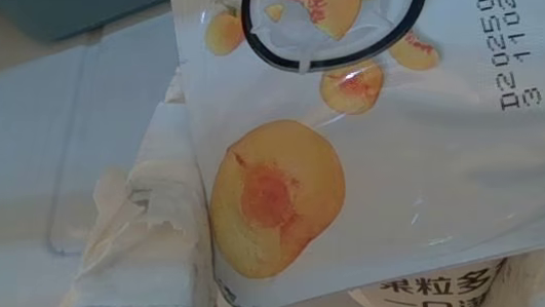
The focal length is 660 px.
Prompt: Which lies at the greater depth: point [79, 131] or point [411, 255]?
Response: point [79, 131]

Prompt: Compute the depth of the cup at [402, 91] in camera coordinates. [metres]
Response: 0.094

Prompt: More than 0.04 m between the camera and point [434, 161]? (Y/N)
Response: Y.

